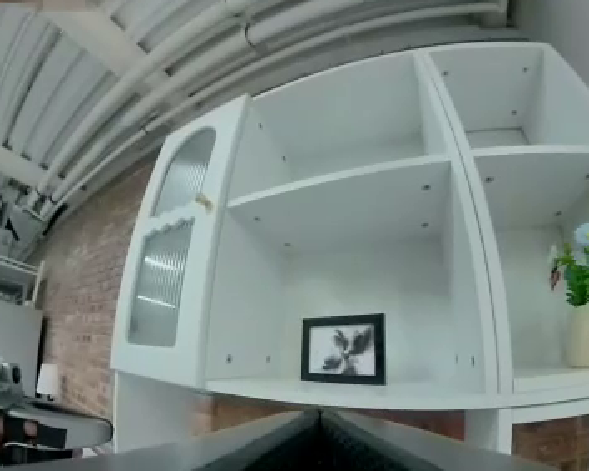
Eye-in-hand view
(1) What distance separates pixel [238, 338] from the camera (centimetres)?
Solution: That's 43 centimetres.
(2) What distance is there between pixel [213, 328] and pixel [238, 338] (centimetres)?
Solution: Approximately 7 centimetres.
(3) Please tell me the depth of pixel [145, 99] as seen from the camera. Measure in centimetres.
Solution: About 127 centimetres from the camera.
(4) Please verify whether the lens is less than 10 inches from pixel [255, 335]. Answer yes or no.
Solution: No
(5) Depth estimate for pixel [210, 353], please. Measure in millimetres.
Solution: Pixel [210, 353] sits about 359 millimetres away.
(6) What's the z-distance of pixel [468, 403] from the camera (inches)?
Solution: Somewhere near 7 inches.
